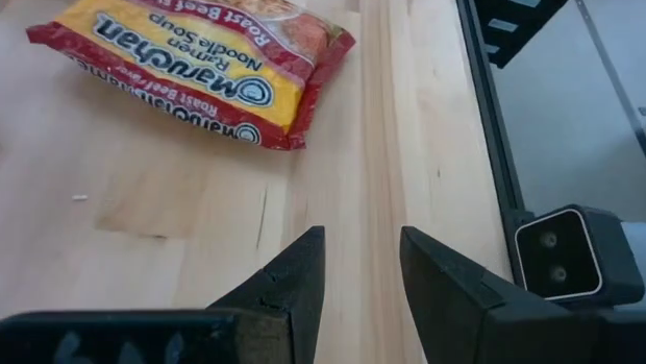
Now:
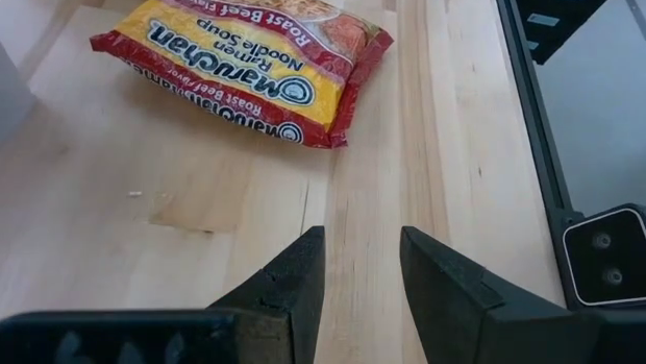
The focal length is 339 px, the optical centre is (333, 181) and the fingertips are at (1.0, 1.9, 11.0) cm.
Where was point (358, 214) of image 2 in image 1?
[318, 216]
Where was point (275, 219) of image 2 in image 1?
[232, 223]
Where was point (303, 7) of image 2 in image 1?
[263, 5]
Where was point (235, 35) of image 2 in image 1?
[191, 33]
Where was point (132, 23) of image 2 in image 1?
[76, 15]
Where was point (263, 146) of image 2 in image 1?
[219, 147]
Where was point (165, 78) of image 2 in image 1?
[113, 75]
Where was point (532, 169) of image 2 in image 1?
[489, 172]
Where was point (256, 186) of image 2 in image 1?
[213, 189]
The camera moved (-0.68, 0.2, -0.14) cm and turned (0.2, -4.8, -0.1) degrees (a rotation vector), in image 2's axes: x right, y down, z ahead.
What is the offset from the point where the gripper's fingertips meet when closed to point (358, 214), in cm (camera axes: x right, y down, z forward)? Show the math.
In image 1: (318, 216)
Lens distortion: small
Corrected for the turn = (318, 216) rotated by (-0.2, 4.8, 0.1) degrees = (346, 217)
Disparity in x = 346 − 358 = -12 px
Pixels from centre = 346 − 333 = 13 px
Depth = (focal length × move right − pixels from centre × move ahead) ÷ disparity = (339 × (-0.68) − 13 × (-0.14)) ÷ (-12) = (-230.52 − (-1.82)) ÷ (-12) = -228.7 ÷ (-12) = 19.1 cm
Right of the camera = (x − centre x) × depth ÷ focal length = (358 − 333) × 19.1 ÷ 339 = 1.4 cm
Down from the camera = (y − centre y) × depth ÷ focal length = (214 − 181) × 19.1 ÷ 339 = 1.9 cm
Offset = (right, down, depth) − fingertips = (1.4, 1.9, 19.1) − (1.0, 1.9, 11.0) = (0.4, 0.0, 8.1) cm
If I closed now, would that point be between the fingertips? no
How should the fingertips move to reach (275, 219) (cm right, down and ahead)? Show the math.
In image 1: (232, 223)
Lens distortion: small
Corrected for the turn = (232, 223) rotated by (-0.2, 4.8, 0.1) degrees = (262, 223)
Disparity in x = 262 − 275 = -13 px
Pixels from centre = 262 − 333 = -71 px
Depth = (focal length × move right − pixels from centre × move ahead) ÷ disparity = (339 × (-0.68) − (-71) × (-0.14)) ÷ (-13) = (-230.52 − 9.94) ÷ (-13) = -240.46 ÷ (-13) = 18.5 cm
Right of the camera = (x − centre x) × depth ÷ focal length = (275 − 333) × 18.5 ÷ 339 = -3.2 cm
Down from the camera = (y − centre y) × depth ÷ focal length = (219 − 181) × 18.5 ÷ 339 = 2.1 cm
Offset = (right, down, depth) − fingertips = (-3.2, 2.1, 18.5) − (1.0, 1.9, 11.0) = (-4.2, 0.2, 7.5) cm
If I closed now, would that point be between the fingertips? no
